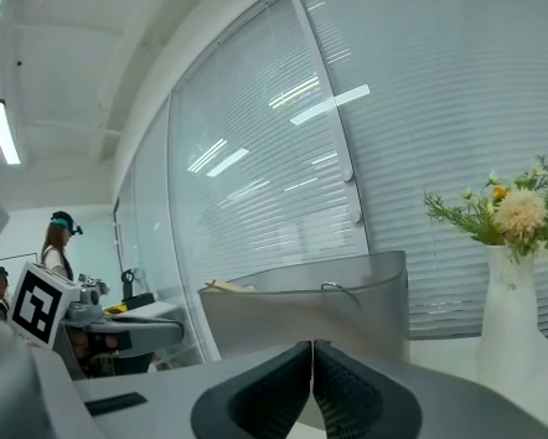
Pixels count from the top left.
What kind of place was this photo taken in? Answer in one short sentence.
It is an indoor room with glass panels and blinds along one side.
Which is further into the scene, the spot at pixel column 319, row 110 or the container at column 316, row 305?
The spot at pixel column 319, row 110.
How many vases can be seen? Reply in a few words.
One vase
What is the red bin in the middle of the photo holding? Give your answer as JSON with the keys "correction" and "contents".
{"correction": "The bin in the middle is grey, not red.", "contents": "Mostly hidden from this angle, though something light tan shows at its left rim."}
